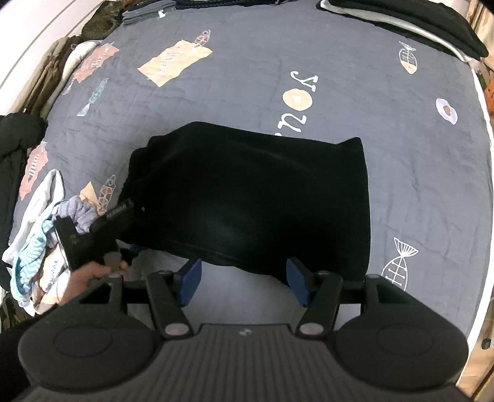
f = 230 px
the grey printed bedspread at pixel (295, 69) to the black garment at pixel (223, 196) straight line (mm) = 353
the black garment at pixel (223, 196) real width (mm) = 222
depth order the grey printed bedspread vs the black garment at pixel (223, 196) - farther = grey printed bedspread
